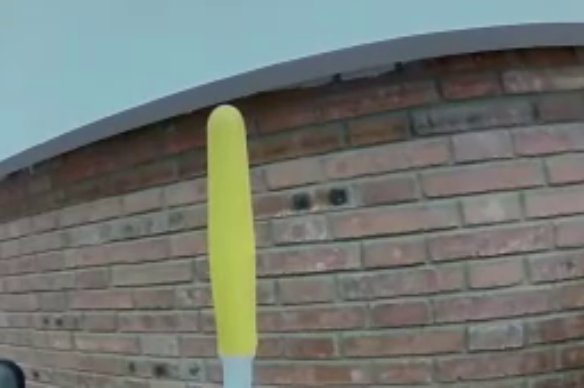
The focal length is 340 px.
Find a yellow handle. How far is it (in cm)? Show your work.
Location: (229, 190)
Edges: (228, 105), (234, 354)
Size in the image = √((234 − 228)² + (354 − 105)²) = 249 px
Actual size ≈ 8.5 cm
Depth = focal length × actual size / size in the image = 340 × 8.5 / 249 = 11.6 cm
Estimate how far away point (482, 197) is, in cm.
55.2
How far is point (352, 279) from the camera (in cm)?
64.1
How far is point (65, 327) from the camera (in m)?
0.902
